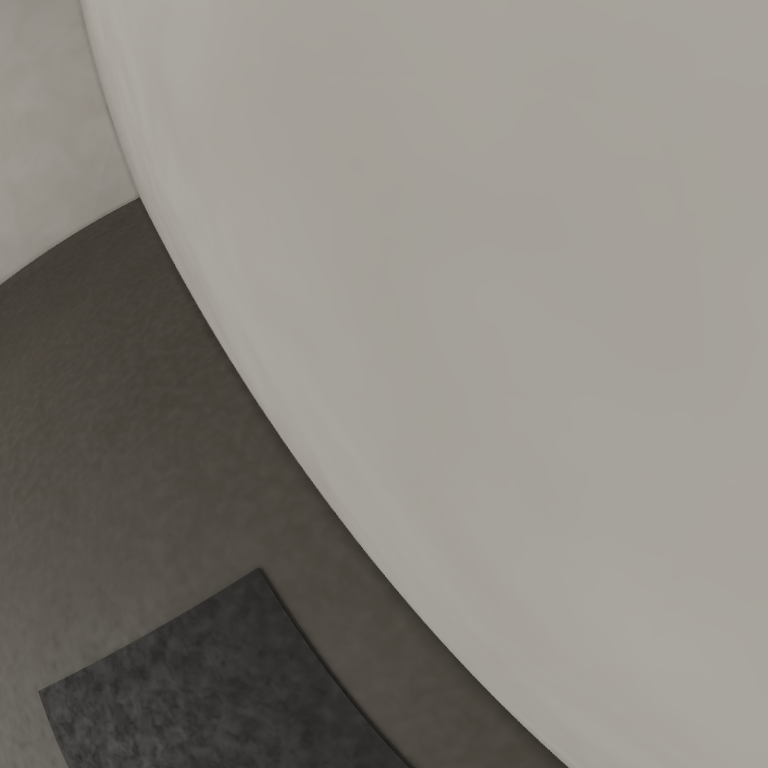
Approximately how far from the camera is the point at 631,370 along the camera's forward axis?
7.5cm

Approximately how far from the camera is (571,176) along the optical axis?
0.206 ft

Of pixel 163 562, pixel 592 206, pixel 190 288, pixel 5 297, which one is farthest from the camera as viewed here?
pixel 5 297

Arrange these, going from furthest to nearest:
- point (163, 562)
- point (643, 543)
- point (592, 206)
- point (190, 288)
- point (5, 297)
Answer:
point (5, 297) → point (190, 288) → point (163, 562) → point (643, 543) → point (592, 206)

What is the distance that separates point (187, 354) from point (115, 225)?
7.039 feet

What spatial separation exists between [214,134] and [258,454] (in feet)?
3.275

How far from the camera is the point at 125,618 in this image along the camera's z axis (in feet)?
2.554

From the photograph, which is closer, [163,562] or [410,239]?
[410,239]

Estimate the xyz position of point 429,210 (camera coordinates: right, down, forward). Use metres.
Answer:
(0.013, -0.049, 0.104)

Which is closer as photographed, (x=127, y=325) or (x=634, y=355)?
(x=634, y=355)

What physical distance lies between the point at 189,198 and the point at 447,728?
109.2 centimetres

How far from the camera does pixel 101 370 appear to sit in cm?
140.2

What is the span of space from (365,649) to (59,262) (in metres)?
3.346

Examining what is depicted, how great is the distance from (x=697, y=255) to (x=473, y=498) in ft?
0.517

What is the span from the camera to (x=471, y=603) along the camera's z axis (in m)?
0.312

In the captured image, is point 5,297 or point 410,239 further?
point 5,297

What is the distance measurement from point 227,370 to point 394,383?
127.9cm

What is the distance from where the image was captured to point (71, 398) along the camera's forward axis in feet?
4.304

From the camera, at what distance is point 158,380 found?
4.375ft

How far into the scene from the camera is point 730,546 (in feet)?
0.214

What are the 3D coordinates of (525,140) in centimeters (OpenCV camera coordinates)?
(2.9, -5.0, 6.6)

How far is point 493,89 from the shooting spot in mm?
64

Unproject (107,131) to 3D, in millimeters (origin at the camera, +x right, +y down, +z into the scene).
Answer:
(-2379, -2173, 2284)
